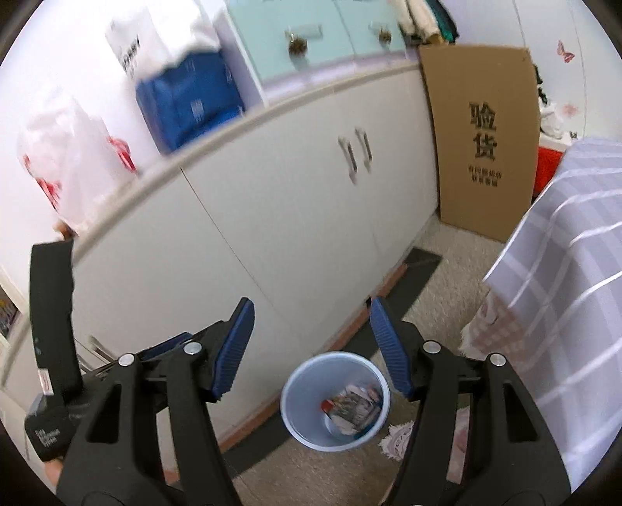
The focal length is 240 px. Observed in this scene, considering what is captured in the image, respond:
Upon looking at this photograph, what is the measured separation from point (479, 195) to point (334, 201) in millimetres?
696

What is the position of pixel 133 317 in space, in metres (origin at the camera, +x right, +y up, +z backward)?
(-0.326, -0.138, -0.332)

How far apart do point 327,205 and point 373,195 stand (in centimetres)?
18.3

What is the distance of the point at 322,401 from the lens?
59.5cm

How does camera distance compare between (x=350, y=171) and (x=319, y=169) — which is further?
(x=350, y=171)

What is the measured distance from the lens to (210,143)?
0.35m

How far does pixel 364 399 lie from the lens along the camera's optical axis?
1.832ft

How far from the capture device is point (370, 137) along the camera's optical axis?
0.60m

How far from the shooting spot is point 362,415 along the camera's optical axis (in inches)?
20.54

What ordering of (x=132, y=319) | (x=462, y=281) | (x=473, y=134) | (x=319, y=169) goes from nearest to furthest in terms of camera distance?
(x=132, y=319)
(x=319, y=169)
(x=473, y=134)
(x=462, y=281)

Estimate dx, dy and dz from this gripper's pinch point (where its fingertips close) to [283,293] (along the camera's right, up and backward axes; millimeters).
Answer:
(-69, -87, -432)

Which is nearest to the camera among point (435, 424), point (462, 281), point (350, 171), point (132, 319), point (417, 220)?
point (435, 424)

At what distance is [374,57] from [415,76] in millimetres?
169

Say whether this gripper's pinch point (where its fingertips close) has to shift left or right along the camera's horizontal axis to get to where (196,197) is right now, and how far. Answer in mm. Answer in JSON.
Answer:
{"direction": "left", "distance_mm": 196}

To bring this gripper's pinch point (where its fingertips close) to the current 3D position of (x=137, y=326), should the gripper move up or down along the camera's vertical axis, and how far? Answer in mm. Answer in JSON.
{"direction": "down", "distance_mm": 123}

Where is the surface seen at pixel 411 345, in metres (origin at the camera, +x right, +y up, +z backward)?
(0.036, -0.038, -0.077)

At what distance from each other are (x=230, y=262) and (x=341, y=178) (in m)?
0.33

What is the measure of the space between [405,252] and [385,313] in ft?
3.02

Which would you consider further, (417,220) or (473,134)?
(417,220)

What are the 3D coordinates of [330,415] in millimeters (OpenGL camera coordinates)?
(50, -483, -539)

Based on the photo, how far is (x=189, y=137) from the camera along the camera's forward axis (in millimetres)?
456

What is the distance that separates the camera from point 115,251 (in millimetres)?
289

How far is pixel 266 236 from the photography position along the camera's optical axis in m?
0.48

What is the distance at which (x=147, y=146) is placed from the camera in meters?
0.61

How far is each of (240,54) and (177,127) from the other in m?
0.23

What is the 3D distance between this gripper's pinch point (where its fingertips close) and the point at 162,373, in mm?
87

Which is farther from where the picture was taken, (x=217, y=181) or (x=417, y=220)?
(x=417, y=220)
